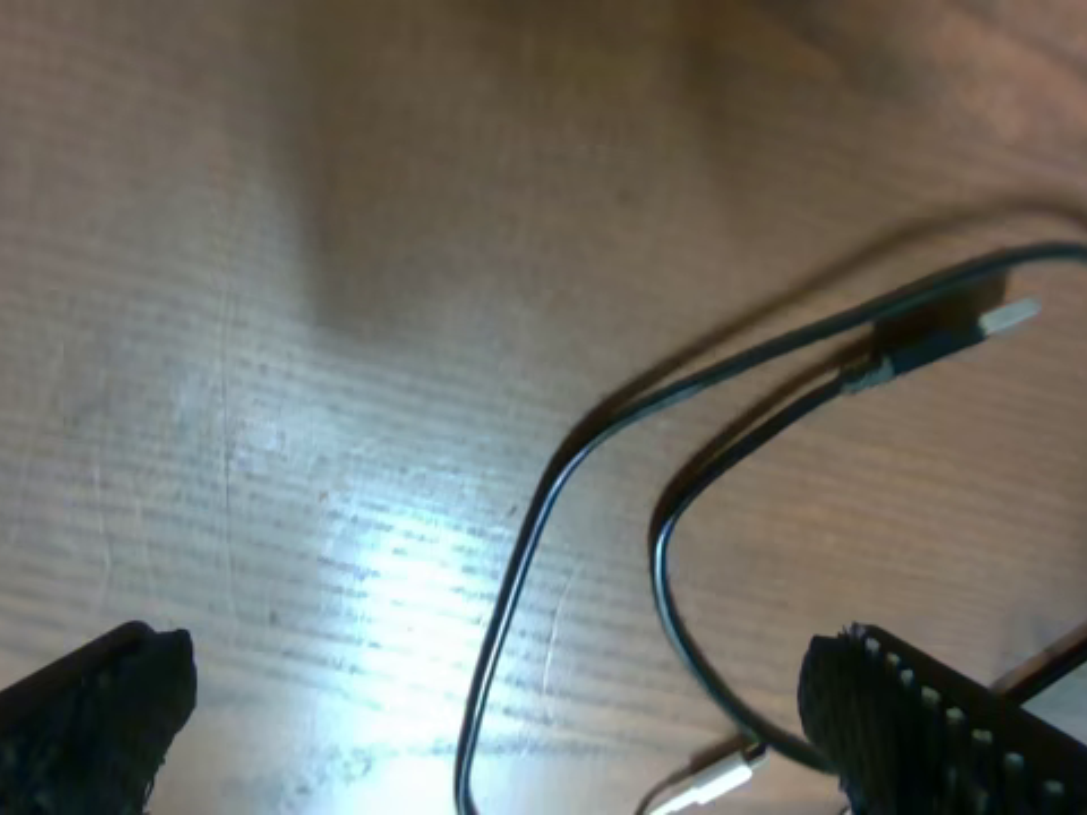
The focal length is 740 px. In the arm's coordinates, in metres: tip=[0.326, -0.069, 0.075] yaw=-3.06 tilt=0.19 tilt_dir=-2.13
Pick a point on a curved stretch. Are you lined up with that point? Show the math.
Curved stretch: pixel (1083, 644)
Where the gripper would land: (460, 443)
Error right in the picture ≈ 0.182 m
Error up in the picture ≈ -0.068 m
Picture right, in the arm's axes = (cos(yaw), sin(yaw)) = (cos(-3.06), sin(-3.06)) = (-0.997, -0.082)
Picture up, in the arm's axes = (-sin(yaw), cos(yaw)) = (0.082, -0.997)
Move = error right × picture right + error up × picture up = 0.182 × (-0.997, -0.082) + (-0.068) × (0.082, -0.997) = (-0.187, 0.053) m
Goal = tip + move = (0.326, -0.069) + (-0.187, 0.053) = (0.139, -0.016) m
Distance to move = √((-0.187)² + 0.053²) = 0.194 m
Lined up (within 0.02 m)? 0.194 ≥ 0.02, so no
